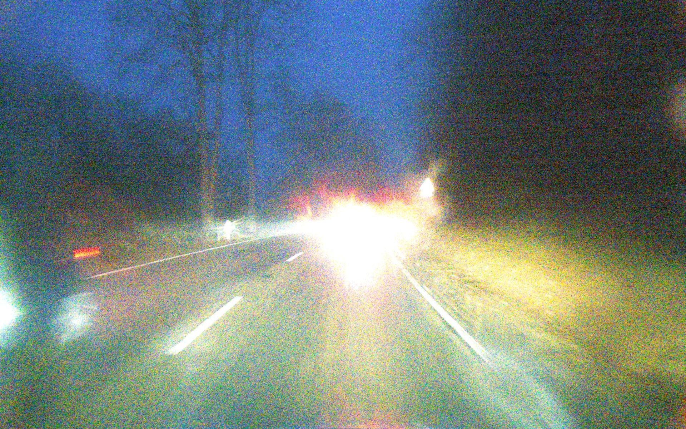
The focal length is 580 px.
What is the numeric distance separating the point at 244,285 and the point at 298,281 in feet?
4.07

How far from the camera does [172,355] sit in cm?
628

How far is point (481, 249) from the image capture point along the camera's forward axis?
15.3 m

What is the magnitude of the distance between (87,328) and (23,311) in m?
1.59

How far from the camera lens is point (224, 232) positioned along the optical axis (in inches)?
1093

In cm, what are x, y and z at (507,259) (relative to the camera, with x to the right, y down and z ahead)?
(346, 101, 1256)

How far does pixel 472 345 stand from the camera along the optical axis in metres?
6.99

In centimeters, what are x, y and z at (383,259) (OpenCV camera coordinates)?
(158, 205, 2567)

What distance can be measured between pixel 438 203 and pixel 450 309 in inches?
1013

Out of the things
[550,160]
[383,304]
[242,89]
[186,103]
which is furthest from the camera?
[242,89]

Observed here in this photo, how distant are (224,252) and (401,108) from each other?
13.6m

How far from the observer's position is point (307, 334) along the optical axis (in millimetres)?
7280

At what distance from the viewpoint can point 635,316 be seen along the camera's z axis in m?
6.73

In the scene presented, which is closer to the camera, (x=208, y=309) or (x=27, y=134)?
(x=208, y=309)

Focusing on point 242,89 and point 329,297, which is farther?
point 242,89

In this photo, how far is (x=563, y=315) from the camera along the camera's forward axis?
8.00 metres

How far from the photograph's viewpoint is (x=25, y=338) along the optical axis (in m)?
5.05

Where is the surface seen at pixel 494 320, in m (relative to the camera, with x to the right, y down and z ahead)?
(1.95, 1.39, 7.72)

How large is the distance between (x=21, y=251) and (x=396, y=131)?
3035cm

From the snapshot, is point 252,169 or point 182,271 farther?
point 252,169

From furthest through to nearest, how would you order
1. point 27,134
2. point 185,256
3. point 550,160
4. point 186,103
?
1. point 27,134
2. point 186,103
3. point 185,256
4. point 550,160

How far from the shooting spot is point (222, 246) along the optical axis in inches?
944

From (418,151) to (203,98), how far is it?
16.7 meters
